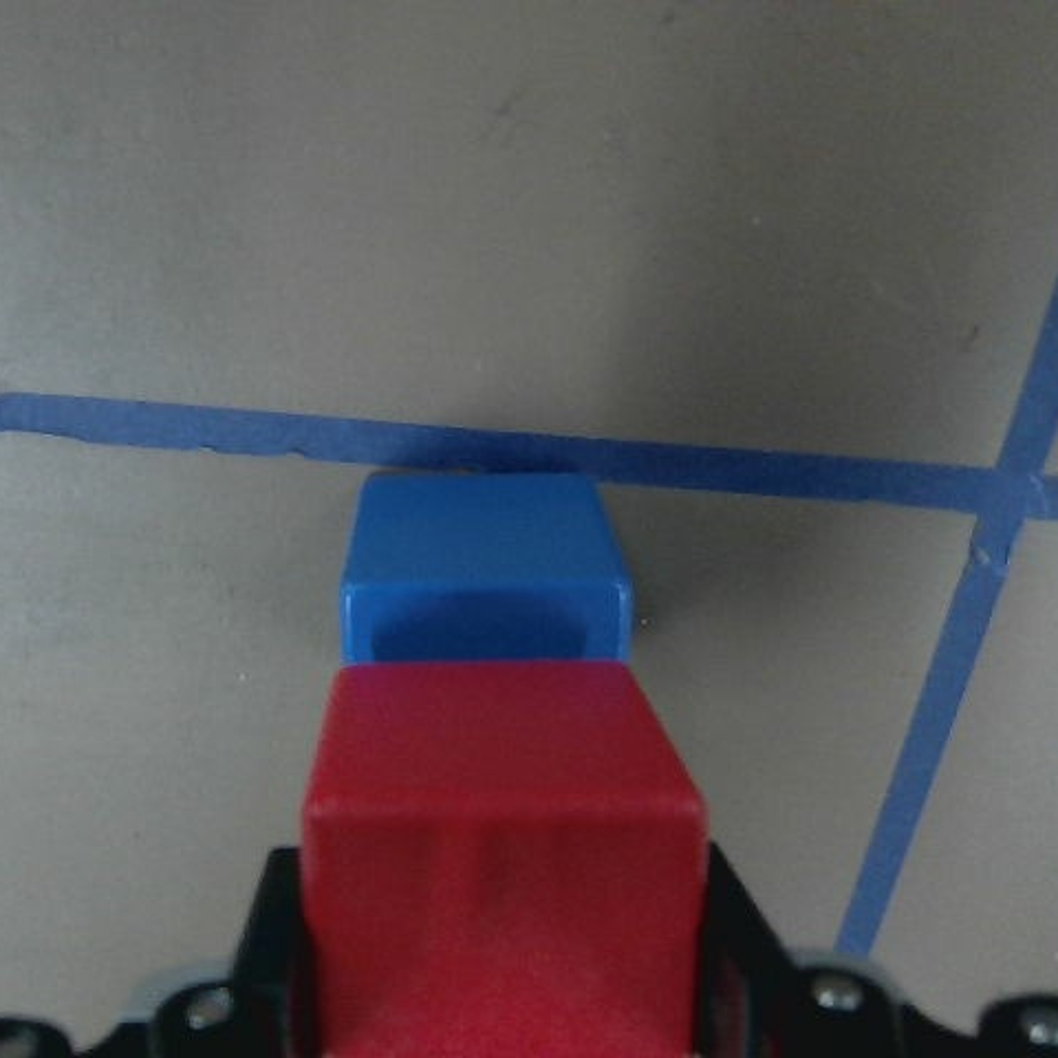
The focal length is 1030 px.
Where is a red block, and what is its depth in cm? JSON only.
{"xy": [505, 847], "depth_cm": 12.8}
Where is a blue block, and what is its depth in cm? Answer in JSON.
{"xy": [470, 567], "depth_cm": 17.4}
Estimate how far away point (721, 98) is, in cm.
18.3
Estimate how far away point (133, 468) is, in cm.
21.5
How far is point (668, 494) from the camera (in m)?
0.214
